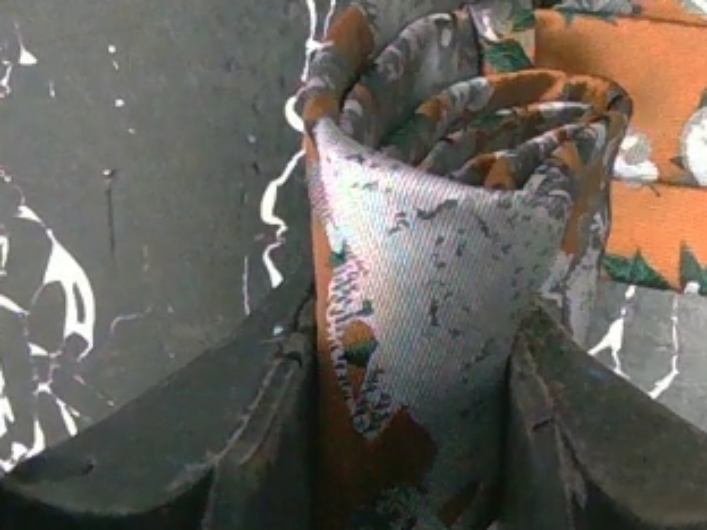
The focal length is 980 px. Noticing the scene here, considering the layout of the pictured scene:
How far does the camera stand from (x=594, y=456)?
3.08 inches

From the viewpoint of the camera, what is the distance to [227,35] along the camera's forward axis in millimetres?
216

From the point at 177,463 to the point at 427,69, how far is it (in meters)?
0.09

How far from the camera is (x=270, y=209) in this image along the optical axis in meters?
0.23

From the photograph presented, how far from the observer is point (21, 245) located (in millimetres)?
249

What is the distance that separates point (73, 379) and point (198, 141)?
74 mm

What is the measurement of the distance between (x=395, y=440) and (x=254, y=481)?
1.40 inches

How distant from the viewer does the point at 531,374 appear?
0.330 feet

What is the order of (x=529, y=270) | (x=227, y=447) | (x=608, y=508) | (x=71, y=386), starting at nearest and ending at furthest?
(x=608, y=508)
(x=227, y=447)
(x=529, y=270)
(x=71, y=386)

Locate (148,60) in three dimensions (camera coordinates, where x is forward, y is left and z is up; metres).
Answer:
(0.223, 0.046, 0.047)

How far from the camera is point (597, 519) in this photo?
61mm

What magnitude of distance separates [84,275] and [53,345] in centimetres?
2.3

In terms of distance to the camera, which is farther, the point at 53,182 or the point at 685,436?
the point at 53,182

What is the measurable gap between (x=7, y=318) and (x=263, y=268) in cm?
7.2

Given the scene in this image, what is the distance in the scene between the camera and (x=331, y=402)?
0.376ft

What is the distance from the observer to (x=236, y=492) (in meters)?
0.07

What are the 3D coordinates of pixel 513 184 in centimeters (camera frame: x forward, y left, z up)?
(12.9, -2.1, 1.1)

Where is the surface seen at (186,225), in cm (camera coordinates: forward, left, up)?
(23.4, 3.9, 1.0)

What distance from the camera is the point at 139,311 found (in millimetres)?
246

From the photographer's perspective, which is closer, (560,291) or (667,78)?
(560,291)

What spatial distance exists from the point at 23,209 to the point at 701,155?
0.16m

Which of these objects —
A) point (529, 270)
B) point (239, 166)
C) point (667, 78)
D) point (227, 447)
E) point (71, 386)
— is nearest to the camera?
point (227, 447)

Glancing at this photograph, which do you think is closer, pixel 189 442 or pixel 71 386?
pixel 189 442
